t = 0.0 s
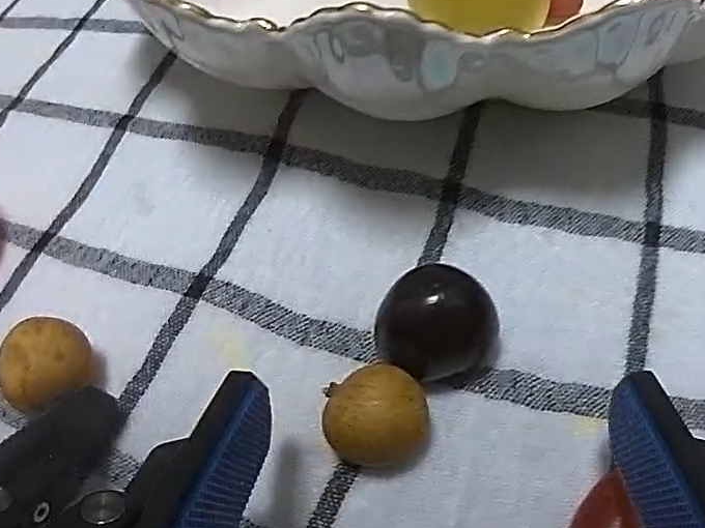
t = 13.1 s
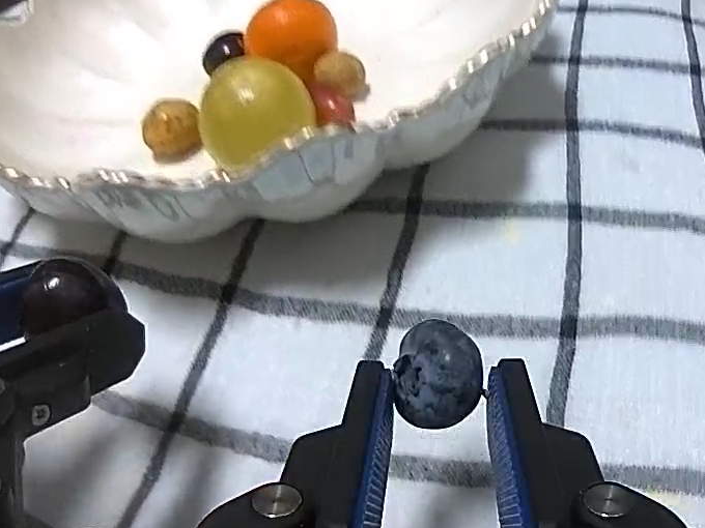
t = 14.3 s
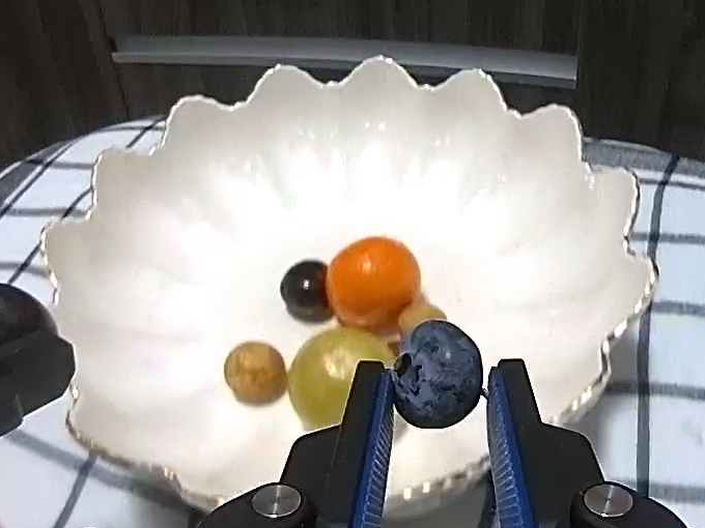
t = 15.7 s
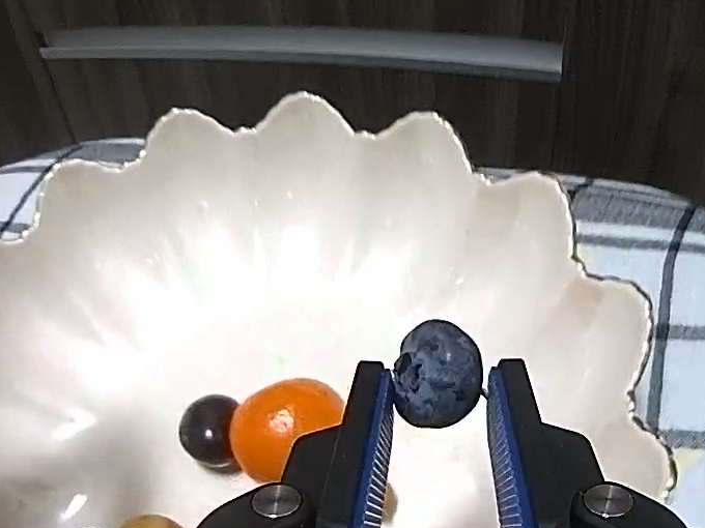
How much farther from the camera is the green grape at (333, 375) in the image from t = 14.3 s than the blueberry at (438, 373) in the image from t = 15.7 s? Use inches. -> 4.7
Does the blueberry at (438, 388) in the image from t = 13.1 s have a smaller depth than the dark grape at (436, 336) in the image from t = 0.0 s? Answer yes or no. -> Yes.
